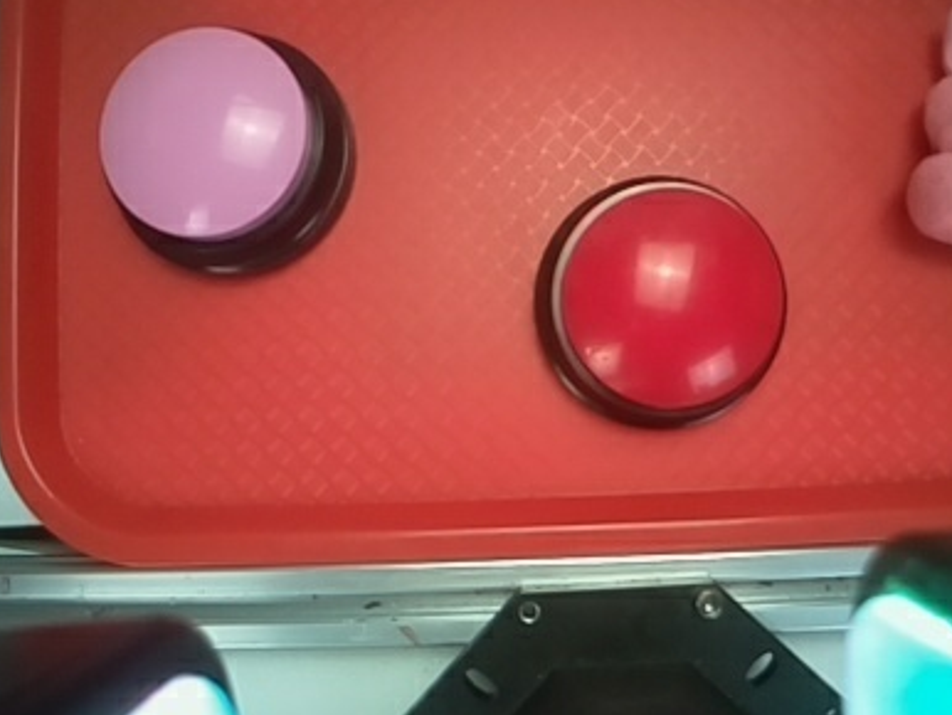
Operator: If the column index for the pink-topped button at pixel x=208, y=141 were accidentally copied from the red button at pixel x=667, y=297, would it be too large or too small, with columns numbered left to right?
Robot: too large
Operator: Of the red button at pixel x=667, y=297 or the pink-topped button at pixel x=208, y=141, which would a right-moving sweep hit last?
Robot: the red button
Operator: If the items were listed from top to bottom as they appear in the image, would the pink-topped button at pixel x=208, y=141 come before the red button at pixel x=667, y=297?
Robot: yes
